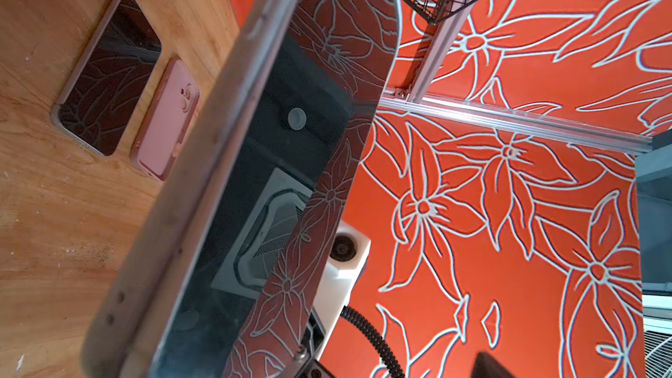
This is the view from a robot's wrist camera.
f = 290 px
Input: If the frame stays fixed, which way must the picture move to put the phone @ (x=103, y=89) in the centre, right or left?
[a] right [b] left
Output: a
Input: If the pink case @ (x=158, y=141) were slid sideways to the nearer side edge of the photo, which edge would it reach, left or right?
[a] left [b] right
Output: a
